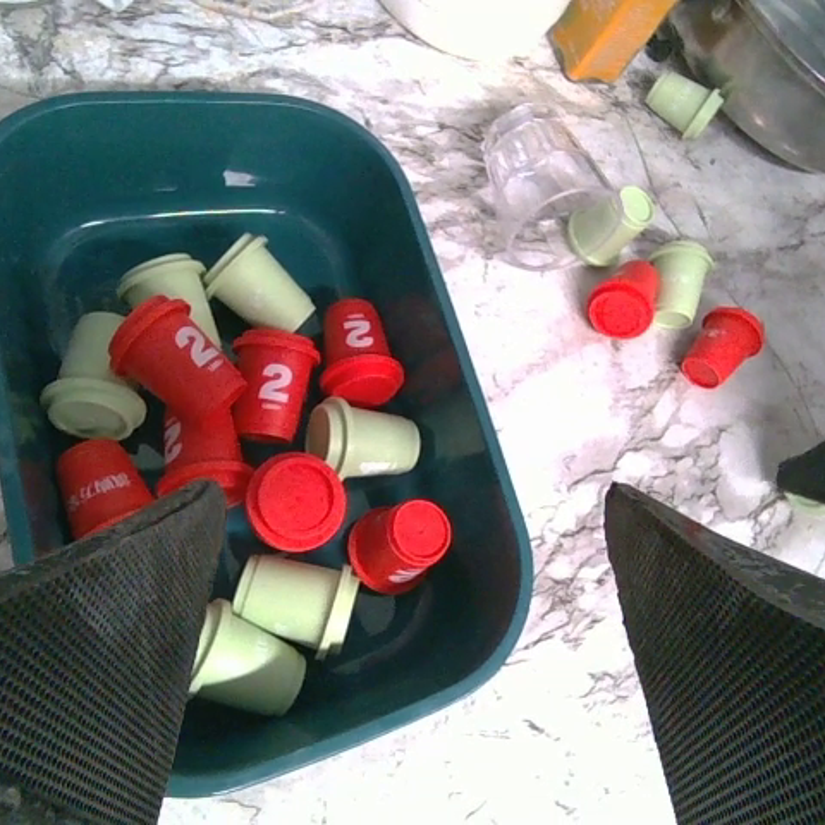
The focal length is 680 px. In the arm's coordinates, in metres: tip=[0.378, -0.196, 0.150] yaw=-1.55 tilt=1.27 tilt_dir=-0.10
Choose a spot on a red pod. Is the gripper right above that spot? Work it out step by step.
Red pod: at (103, 488)
Spot straight below the gripper: (292, 568)
Offset right in the picture ≈ -0.068 m
Offset up in the picture ≈ 0.023 m
Picture right, in the arm's axes = (cos(yaw), sin(yaw)) = (cos(-1.55), sin(-1.55)) = (0.021, -1.000)
Picture up, in the arm's axes = (-sin(yaw), cos(yaw)) = (1.000, 0.021)
Move = offset right * picture right + offset up * picture up = -0.068 * (0.021, -1.000) + 0.023 * (1.000, 0.021) = (0.022, 0.068) m
New position = tip + move = (0.378, -0.196) + (0.022, 0.068) = (0.400, -0.128) m
Length of the move = sqrt(0.022^2 + 0.068^2) = 0.071 m
Lined up (within 0.02 m)? 0.071 >= 0.02, so no
